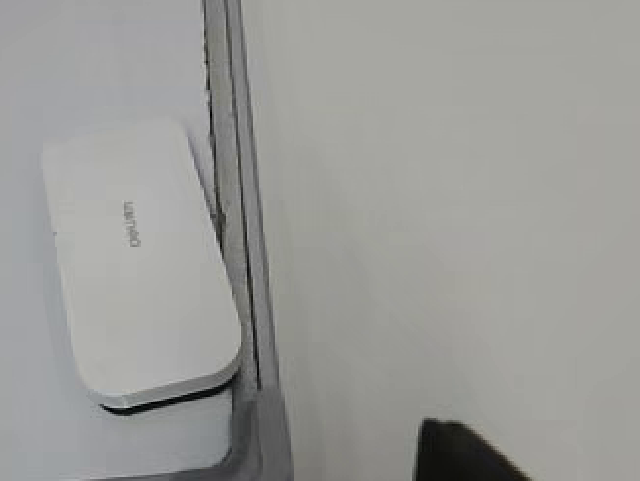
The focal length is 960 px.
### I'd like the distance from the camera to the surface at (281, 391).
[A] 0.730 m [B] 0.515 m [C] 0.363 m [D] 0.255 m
[C] 0.363 m

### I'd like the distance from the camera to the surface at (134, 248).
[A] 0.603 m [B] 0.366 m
[B] 0.366 m

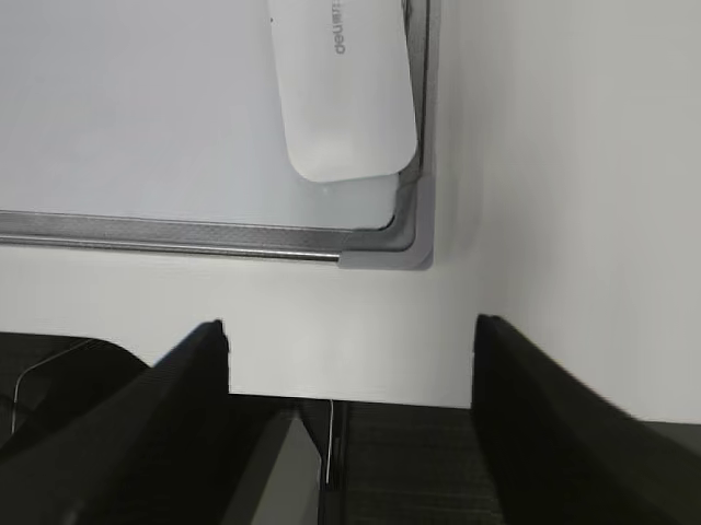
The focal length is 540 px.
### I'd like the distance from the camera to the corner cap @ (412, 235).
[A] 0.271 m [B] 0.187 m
[A] 0.271 m

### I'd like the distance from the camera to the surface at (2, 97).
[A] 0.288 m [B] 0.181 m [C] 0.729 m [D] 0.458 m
[A] 0.288 m

